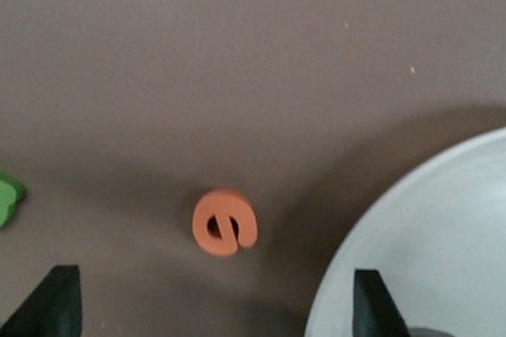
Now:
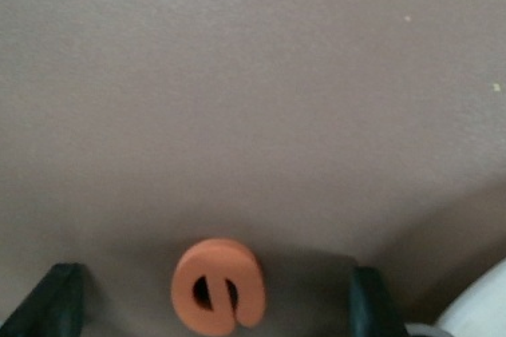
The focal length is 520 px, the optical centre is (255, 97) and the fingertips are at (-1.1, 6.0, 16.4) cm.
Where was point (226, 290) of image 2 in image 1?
[230, 224]
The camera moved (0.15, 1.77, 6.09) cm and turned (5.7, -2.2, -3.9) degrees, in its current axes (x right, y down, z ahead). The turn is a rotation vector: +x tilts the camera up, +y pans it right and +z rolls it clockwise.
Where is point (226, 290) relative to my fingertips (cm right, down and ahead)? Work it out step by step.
Match in image 1: (230, 224)
Lens distortion: small
Without the rotation = (230, 224) rotated by (-5.7, 2.2, 3.9) degrees = (239, 279)
Disparity in x = 239 - 226 = 13 px
Pixels from centre = 239 - 255 = -16 px
Depth = (focal length * move right - pixels from centre * move ahead) / disparity = (520 * 0.15 - (-16) * 6.09) / 13 = (78 - (-97.44)) / 13 = 175.44 / 13 = 13.5 cm
Right of the camera = (x - centre x) * depth / focal length = (226 - 255) * 13.5 / 520 = -0.8 cm
Down from the camera = (y - centre y) * depth / focal length = (290 - 97) * 13.5 / 520 = 5.0 cm
From the fingertips = (right, down, depth) - fingertips = (-0.8, 5.0, 13.5) - (-1.1, 6.0, 16.4) = (0.3, -1.0, -2.9) cm
Between the fingers? maybe
